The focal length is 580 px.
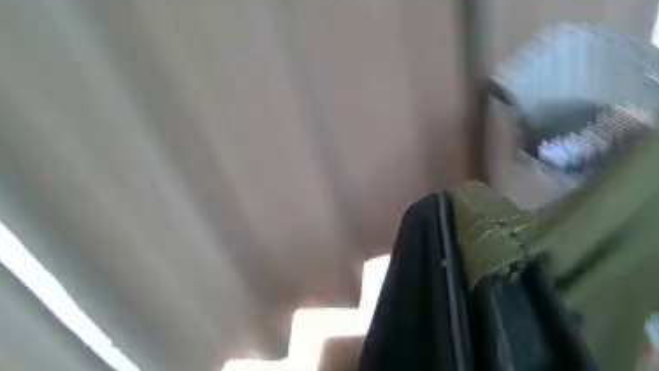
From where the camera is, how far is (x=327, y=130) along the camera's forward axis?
0.924 m

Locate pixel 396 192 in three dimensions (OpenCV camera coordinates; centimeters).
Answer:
(12.7, 1.2, 108.3)

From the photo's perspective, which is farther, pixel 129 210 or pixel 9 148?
pixel 129 210

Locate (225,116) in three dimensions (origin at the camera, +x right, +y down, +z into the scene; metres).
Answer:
(-0.136, -0.092, 0.822)

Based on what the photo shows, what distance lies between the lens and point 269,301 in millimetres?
1041

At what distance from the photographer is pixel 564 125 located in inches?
44.04

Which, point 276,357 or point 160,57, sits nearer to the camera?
point 160,57

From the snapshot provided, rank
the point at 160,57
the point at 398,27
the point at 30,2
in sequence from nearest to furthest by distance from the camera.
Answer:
the point at 30,2 → the point at 160,57 → the point at 398,27

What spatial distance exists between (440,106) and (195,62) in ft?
1.471

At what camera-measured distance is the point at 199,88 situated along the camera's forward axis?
0.785 meters

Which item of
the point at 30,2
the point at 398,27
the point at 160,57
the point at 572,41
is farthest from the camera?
the point at 572,41

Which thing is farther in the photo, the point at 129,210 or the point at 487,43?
the point at 487,43

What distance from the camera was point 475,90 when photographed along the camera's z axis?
1.049m

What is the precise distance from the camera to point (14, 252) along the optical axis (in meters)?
0.736

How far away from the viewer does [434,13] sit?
3.000ft

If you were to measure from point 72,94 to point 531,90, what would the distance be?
2.432ft

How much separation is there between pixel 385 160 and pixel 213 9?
16.14 inches

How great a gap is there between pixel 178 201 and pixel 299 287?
1.045 ft

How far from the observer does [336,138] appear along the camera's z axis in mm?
949

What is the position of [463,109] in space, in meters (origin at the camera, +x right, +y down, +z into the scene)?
(0.249, -0.142, 1.068)

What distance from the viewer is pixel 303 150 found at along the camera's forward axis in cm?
88.7

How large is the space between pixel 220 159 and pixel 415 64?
34.5 centimetres

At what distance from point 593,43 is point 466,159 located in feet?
1.034
